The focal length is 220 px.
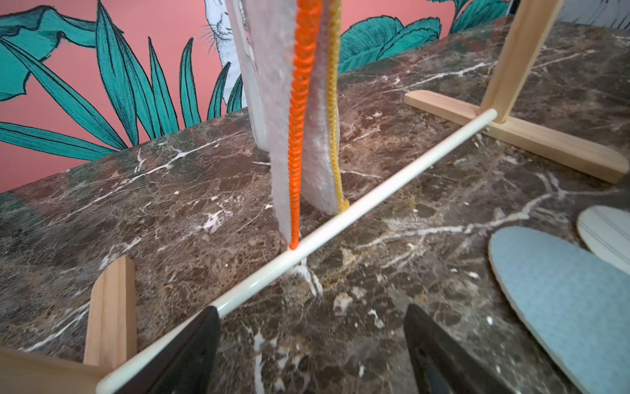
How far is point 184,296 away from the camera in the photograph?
0.19 m

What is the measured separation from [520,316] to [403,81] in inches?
13.89

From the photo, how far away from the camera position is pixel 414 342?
0.09 metres

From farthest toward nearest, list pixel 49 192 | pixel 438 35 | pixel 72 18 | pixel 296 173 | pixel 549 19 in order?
pixel 438 35
pixel 49 192
pixel 72 18
pixel 549 19
pixel 296 173

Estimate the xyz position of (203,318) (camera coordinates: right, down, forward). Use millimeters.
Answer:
(-41, 46, 85)

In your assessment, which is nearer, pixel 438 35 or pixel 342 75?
pixel 342 75

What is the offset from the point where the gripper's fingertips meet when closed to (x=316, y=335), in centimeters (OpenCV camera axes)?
(0.5, 4.6, 6.2)

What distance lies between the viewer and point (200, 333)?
8.2cm

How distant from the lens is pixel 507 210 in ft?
0.64

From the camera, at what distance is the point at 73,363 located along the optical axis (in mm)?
132

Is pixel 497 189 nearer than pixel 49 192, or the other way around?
pixel 497 189

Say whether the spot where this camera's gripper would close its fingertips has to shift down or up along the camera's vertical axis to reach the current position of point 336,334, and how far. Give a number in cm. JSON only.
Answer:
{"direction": "down", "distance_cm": 4.4}

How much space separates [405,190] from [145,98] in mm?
449

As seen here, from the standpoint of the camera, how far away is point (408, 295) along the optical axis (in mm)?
164

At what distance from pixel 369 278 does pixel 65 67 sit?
50.5 centimetres

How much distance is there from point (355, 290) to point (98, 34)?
47.7 centimetres

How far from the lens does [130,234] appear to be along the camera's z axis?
10.02 inches

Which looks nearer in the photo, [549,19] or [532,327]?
[532,327]

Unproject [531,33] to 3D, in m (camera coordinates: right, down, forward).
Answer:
(0.201, -0.132, 0.199)

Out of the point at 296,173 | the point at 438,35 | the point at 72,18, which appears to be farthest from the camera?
the point at 438,35

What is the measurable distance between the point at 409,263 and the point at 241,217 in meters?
0.17

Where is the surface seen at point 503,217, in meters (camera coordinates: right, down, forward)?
(0.168, 0.022, 0.191)

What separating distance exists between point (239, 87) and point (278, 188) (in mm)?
366

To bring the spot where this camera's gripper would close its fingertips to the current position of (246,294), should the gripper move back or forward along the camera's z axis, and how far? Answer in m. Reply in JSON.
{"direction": "forward", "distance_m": 0.069}

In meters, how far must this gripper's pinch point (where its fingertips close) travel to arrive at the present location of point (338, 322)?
0.08

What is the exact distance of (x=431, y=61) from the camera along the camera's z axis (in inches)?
16.41

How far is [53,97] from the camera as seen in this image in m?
0.35
